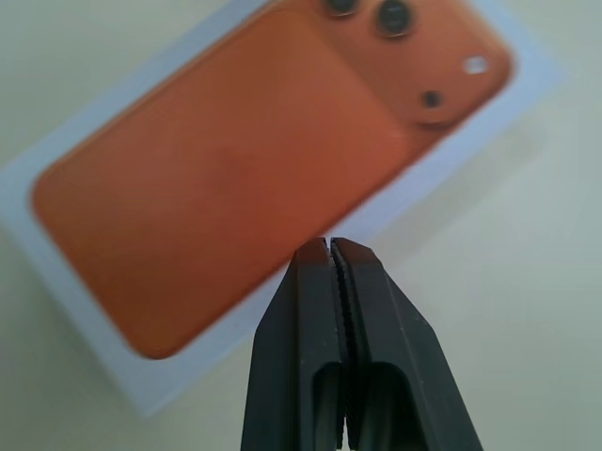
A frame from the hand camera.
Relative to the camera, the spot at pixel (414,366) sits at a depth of 5.8 centimetres.
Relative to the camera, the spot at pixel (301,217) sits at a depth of 10.6 centimetres.
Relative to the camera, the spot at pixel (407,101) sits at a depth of 11.7 centimetres.
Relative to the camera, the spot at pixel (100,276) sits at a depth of 10.4 centimetres.
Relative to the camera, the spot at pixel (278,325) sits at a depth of 6.6 centimetres.
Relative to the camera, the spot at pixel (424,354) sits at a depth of 6.1 centimetres.
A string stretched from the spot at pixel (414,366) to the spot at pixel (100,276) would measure 8.7 centimetres.
